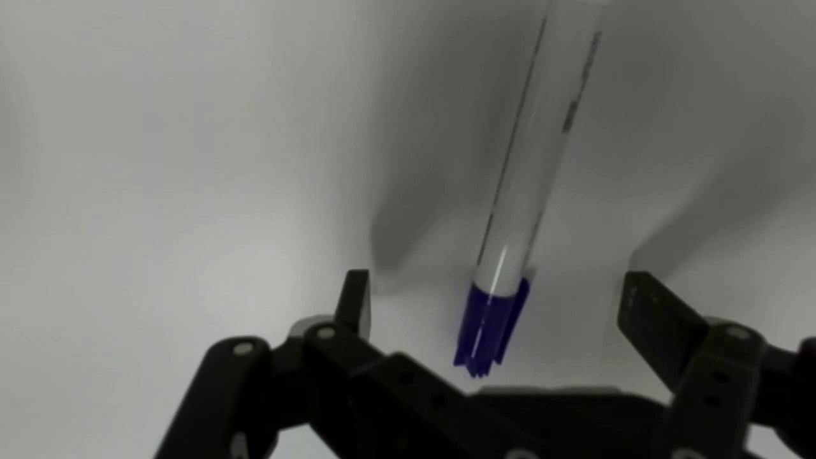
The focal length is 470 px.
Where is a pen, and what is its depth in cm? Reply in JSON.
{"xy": [568, 36], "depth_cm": 13.1}
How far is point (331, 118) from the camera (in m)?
0.146
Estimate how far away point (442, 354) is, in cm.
19.1
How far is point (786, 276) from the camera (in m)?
0.165
